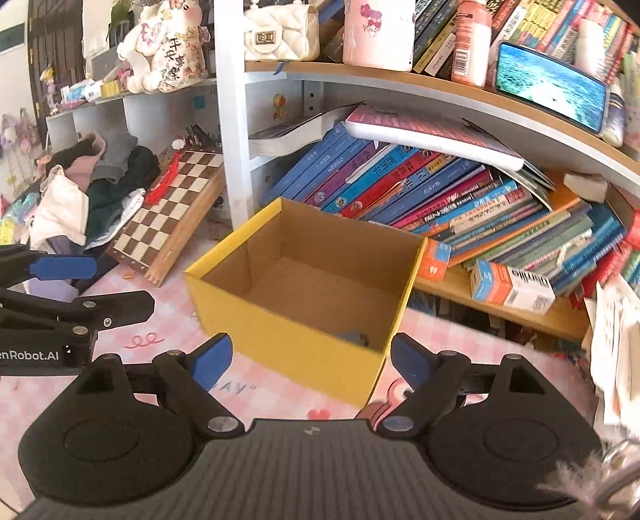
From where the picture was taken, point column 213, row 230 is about 62.2 cm away.
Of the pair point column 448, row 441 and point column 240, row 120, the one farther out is point column 240, row 120.
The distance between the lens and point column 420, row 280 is 43.8 cm.
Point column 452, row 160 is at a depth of 37.8 cm.
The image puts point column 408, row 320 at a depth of 42.9 cm.
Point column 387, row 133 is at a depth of 28.6 cm.
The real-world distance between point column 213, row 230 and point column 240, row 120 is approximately 28.4 cm.
